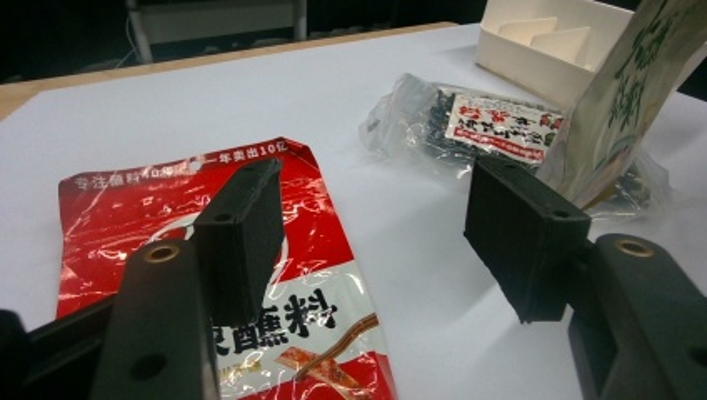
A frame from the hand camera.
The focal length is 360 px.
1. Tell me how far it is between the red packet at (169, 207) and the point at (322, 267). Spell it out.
Ten centimetres
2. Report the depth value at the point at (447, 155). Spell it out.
Thirty-one centimetres
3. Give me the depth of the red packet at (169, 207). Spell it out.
Twenty-three centimetres
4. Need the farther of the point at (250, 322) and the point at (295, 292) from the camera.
The point at (295, 292)
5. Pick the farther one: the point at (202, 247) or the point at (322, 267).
The point at (322, 267)
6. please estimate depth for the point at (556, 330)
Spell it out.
Twenty-one centimetres
